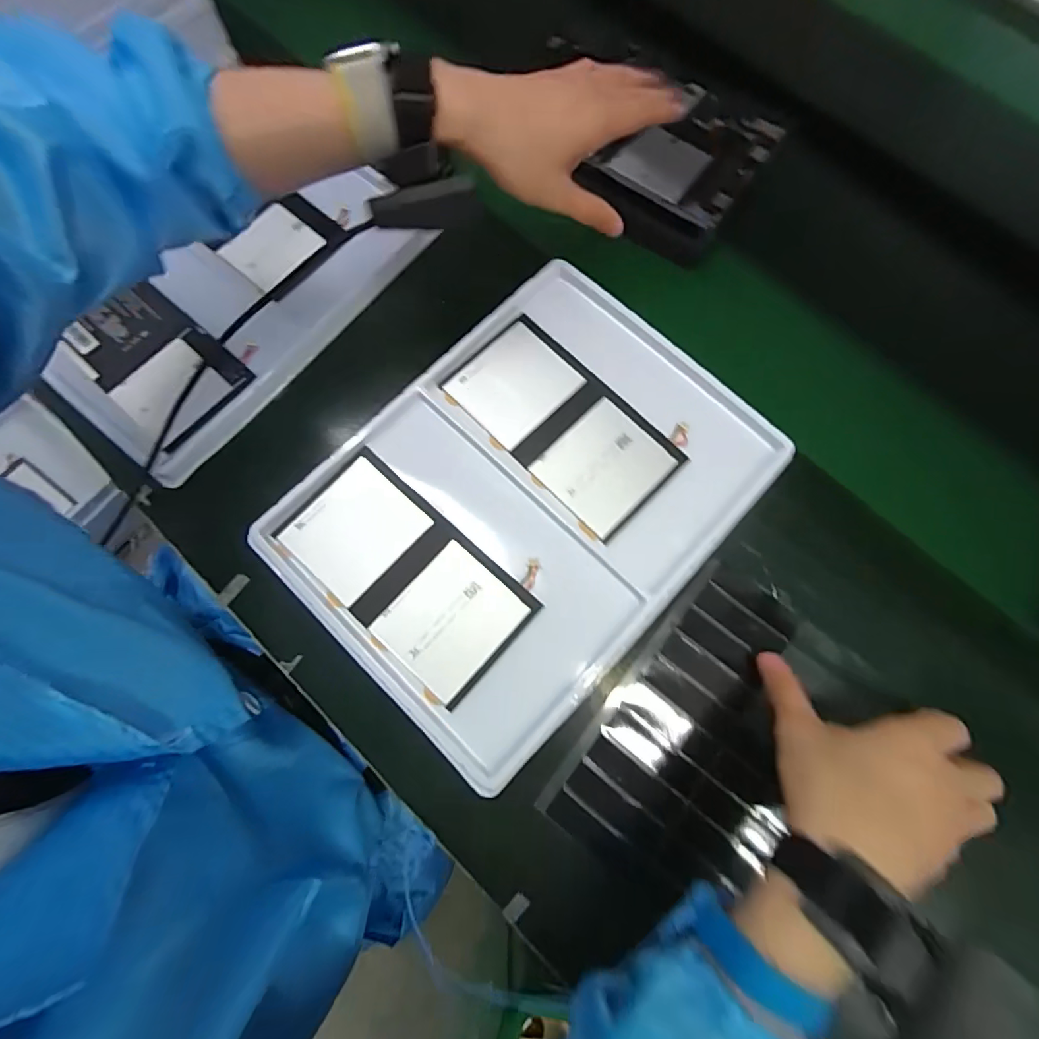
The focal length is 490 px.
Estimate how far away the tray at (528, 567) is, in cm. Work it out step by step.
Endpoints: (366, 675), (686, 354)
Physical span: about 33.4 cm
Apparent span = sqrt((686 - 366)^2 + (675 - 354)^2) = 453 px
Distance from the camera = focal length * physical span / apparent span = 490 * 33.4 / 453 = 36.1 cm
